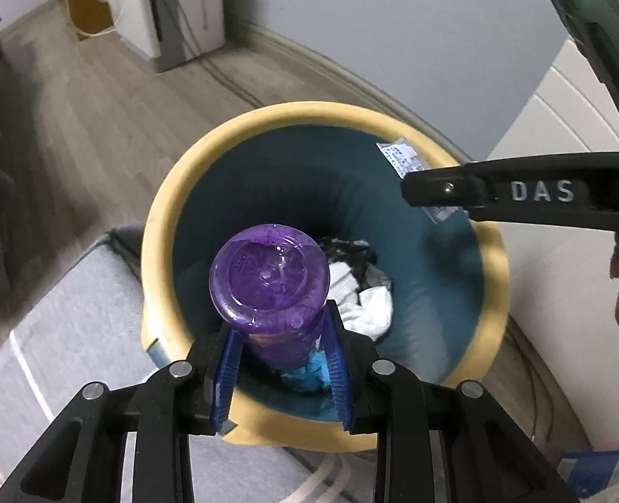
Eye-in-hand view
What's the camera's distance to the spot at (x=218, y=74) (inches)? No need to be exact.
Measured from the camera, the spot at (x=218, y=74) is 25 inches away.
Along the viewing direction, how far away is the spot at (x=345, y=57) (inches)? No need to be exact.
Relative to the camera, the spot at (x=345, y=57) sits at a depth of 22 inches.
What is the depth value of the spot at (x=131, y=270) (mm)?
Along the camera's viewing axis, the spot at (x=131, y=270) is 193 millimeters out.
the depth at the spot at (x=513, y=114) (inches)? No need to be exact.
The distance from the camera to the spot at (x=513, y=114) is 15 inches.
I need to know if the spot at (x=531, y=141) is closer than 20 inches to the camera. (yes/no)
Yes
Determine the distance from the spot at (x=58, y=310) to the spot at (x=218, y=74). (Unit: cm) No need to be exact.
The 3D distance between the spot at (x=58, y=310) and the spot at (x=218, y=74) comes to 70 centimeters.
